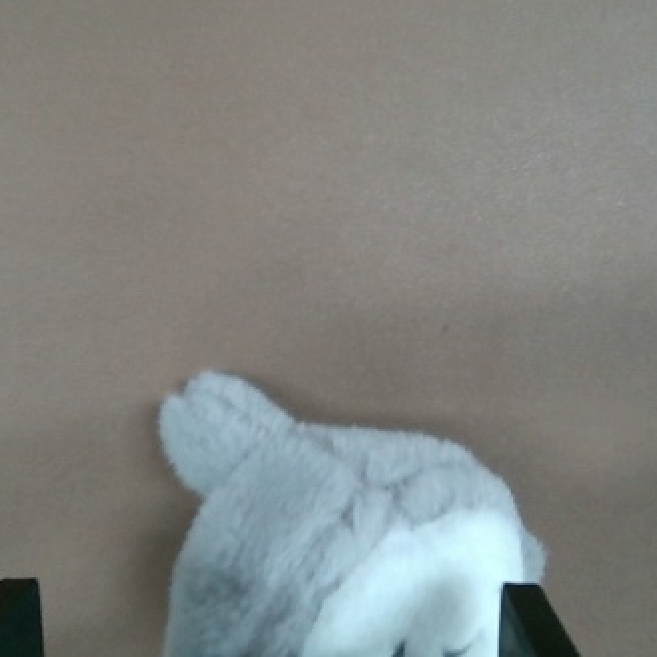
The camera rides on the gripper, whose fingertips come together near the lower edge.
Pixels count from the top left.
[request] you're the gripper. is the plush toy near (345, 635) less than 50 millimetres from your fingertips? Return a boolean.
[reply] true
